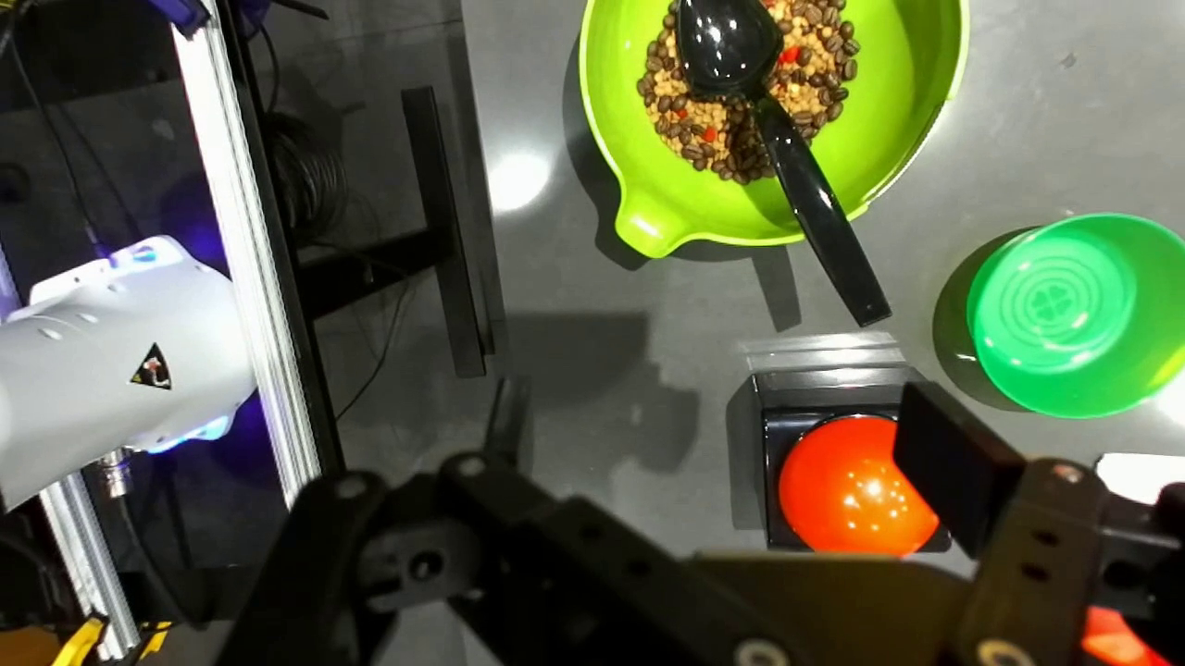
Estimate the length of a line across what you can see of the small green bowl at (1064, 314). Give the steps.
Actual size ~ 11.9 cm
Opposite edges: (1075, 216), (1075, 418)
Size in the image = 418 - 216 = 202 px
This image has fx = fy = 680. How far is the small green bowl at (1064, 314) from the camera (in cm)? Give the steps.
Distance = focal length * actual size / size in the image = 680 * 11.9 / 202 = 40.1 cm
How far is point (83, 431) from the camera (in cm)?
42.8
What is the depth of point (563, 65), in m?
0.441
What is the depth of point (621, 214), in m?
0.373
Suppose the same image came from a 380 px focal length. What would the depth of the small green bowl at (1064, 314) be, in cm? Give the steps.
Distance = focal length * actual size / size in the image = 380 * 11.9 / 202 = 22.4 cm
